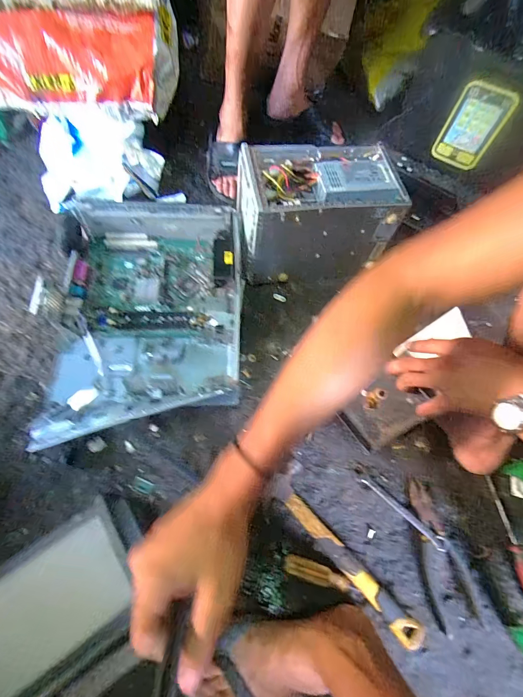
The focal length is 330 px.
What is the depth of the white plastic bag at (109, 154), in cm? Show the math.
Opposite edges: (41, 159), (164, 159)
Actual size parallel to the image plane ≈ 28.3 cm
Apparent size = 164 - 41 = 123 px
Distance from the camera = focal length × actual size / apparent size = 330 × 28.3 / 123 = 75.9 cm
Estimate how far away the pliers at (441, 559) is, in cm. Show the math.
Opposite edges: (408, 481), (465, 624)
Actual size parallel to the image plane ≈ 23.8 cm
Apparent size = √((465 - 408)² + (624 - 481)²) = 154 px
Distance from the camera = focal length × actual size / apparent size = 330 × 23.8 / 154 = 51.0 cm
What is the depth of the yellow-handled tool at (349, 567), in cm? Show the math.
Opposite edges: (285, 502), (423, 647)
Actual size parallel to the image plane ≈ 28.8 cm
Apparent size = √((423 - 285)² + (647 - 502)²) = 200 px
Distance from the camera = focal length × actual size / apparent size = 330 × 28.8 / 200 = 47.5 cm
